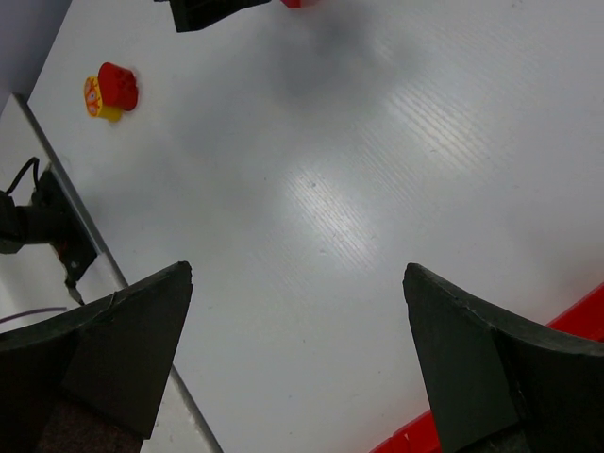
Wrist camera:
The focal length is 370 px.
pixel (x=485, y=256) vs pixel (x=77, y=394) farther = pixel (x=485, y=256)
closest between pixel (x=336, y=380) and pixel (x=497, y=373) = pixel (x=497, y=373)
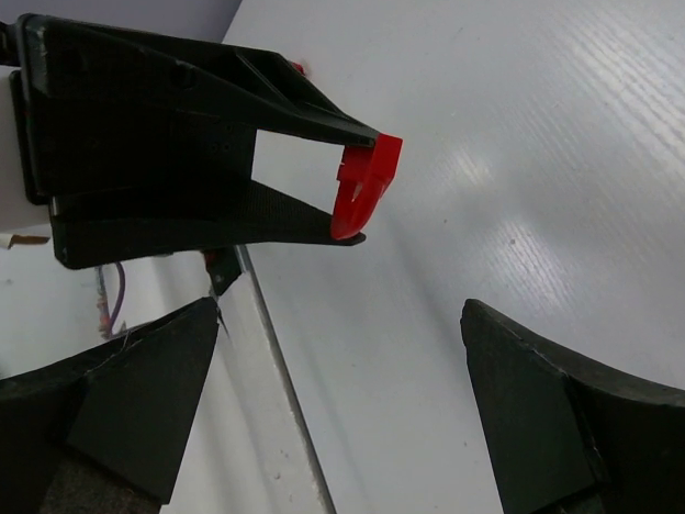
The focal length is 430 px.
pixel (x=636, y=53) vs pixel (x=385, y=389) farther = pixel (x=385, y=389)
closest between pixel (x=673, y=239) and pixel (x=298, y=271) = pixel (x=673, y=239)
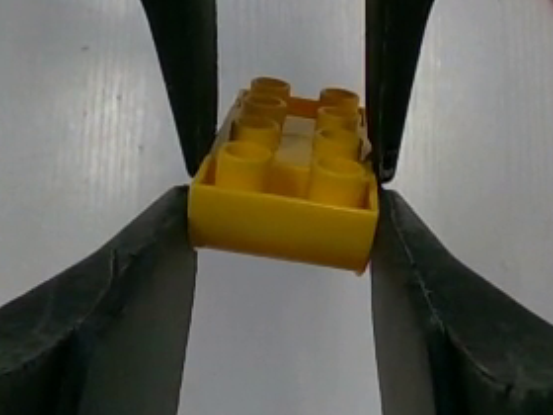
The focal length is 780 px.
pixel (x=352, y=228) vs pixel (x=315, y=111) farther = pixel (x=315, y=111)
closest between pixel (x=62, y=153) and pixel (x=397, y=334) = pixel (x=397, y=334)
